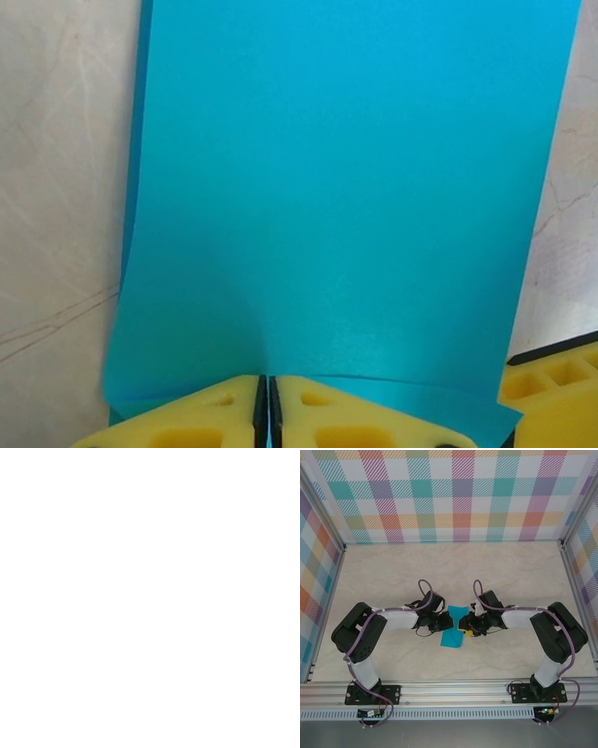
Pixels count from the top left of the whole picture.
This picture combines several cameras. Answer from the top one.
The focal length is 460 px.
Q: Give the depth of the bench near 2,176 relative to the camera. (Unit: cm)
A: It's about 5.7 cm away.
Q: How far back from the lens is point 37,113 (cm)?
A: I'd say 5.8 cm.
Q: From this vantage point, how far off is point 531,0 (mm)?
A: I'd estimate 112 mm.
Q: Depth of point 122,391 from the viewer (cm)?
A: 7.4 cm.
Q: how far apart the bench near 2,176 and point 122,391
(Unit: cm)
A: Estimated: 3.9 cm.
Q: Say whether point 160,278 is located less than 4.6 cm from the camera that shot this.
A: no
